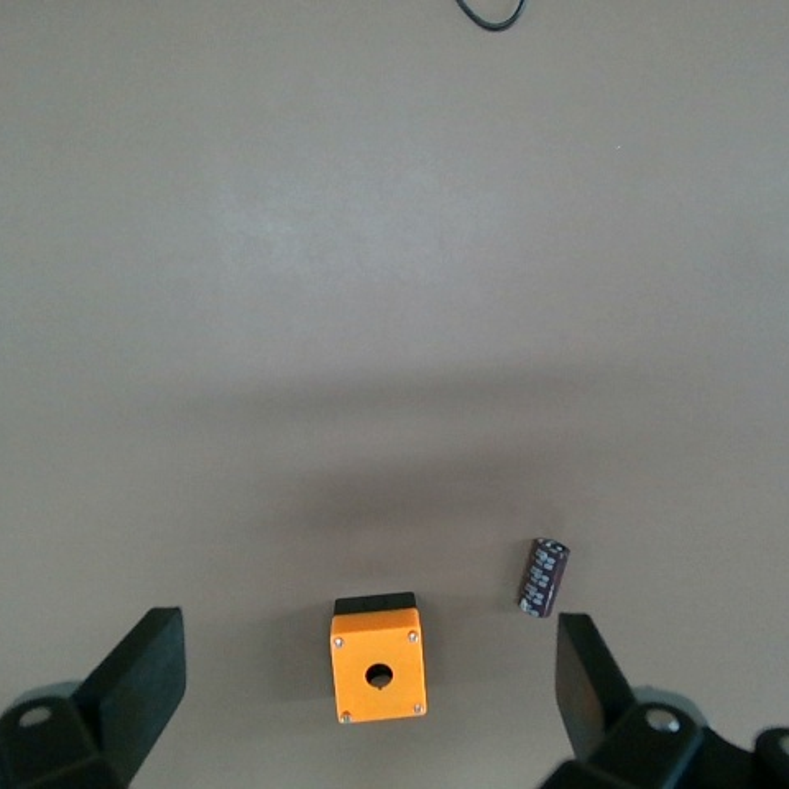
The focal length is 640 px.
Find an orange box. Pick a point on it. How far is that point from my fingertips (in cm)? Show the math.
Where the fingertips would meet: pixel (376, 628), depth: about 16.4 cm
Orange box: pixel (375, 632), depth: about 50.2 cm
Ahead = object depth - fingertip depth = 50.2 - 16.4 = 33.8 cm
Right of the fingertips: about -2.3 cm
Down from the fingertips: about 12.6 cm
Distance = sqrt(ahead^2 + right^2 + down^2) = sqrt(33.8^2 + (-2.3)^2 + 12.6^2) = 36.1 cm
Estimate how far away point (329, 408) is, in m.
0.53
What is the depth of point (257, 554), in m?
0.55
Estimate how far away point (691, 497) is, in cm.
56.7
